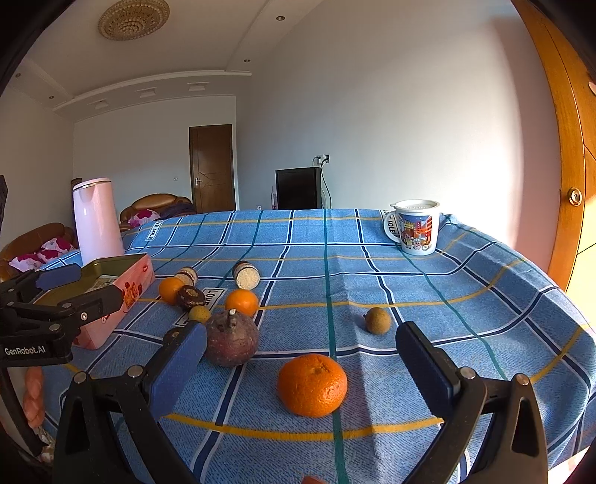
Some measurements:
Measured point to point, the dull purple stemmed fruit near 231,341 and point 442,155 are 123.1 centimeters apart.
Of the pair the dull purple stemmed fruit near 231,341 and the checked worktop near 466,275, the one farther out is the checked worktop.
Between point 212,286 and point 430,203, the one that lies farther from the camera is point 430,203.
